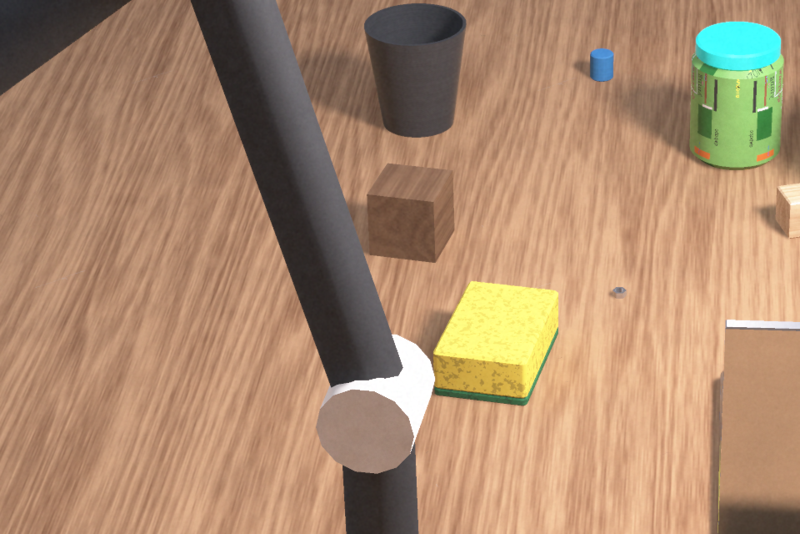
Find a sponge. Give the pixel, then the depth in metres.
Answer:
[496, 343], 1.915 metres

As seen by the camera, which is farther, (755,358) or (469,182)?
(469,182)

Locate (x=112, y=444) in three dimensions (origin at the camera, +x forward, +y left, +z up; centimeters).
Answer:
(188.4, 20.9, -12.9)

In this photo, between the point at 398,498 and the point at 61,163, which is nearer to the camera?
the point at 398,498

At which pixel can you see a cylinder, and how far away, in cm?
(602, 65), 237.5 cm

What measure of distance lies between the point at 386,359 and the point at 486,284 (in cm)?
45.8

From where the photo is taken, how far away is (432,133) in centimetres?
229.8

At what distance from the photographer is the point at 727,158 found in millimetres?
2212

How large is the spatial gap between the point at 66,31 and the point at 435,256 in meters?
0.709

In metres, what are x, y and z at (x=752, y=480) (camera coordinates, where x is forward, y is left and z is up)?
(1.679, -0.229, -0.138)

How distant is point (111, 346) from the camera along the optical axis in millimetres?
2004

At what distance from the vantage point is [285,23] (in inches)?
99.31

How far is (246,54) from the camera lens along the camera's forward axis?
144.6 cm

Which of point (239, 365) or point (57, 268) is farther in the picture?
point (57, 268)

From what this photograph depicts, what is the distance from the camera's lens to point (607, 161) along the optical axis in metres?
2.246

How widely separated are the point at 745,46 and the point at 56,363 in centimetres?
64.5

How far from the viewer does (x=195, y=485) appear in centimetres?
183.5

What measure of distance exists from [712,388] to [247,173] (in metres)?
0.519

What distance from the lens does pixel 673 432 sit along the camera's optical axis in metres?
1.872
